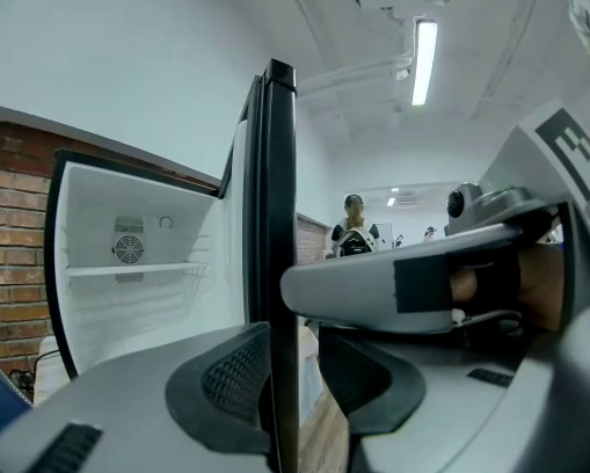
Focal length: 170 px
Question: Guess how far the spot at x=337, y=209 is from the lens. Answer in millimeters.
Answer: Approximately 3160 millimeters.

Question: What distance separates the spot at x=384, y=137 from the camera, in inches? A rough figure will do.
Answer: It's 104 inches away.

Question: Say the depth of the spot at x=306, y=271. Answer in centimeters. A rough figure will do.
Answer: Estimated at 8 centimeters.

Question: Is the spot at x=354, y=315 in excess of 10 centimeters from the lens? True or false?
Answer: false

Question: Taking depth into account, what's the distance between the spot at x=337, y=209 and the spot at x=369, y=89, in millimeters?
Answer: 1972 millimeters

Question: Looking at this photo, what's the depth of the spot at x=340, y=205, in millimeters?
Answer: Roughly 3155 millimeters.

